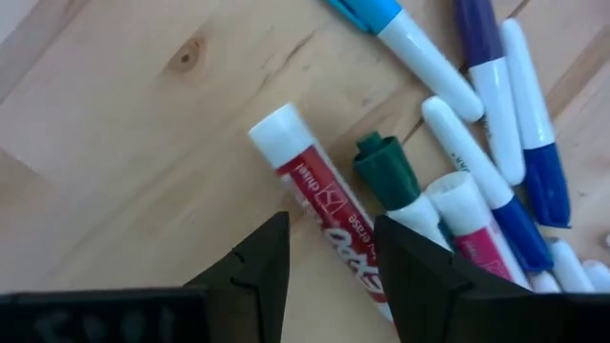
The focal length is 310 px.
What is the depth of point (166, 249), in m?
0.11
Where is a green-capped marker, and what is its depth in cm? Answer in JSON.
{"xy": [387, 171], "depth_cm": 10.2}
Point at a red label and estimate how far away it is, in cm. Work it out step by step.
Pixel: (315, 181)
Endpoints: (327, 238), (361, 213)
Span in the image = √((361 - 327)² + (238 - 213)²) = 42 px
Actual span ≈ 1.4 cm
Depth = focal length · actual span / span in the image = 310 · 1.4 / 42 = 10.3 cm
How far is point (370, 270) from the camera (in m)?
0.10
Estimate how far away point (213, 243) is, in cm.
11.3
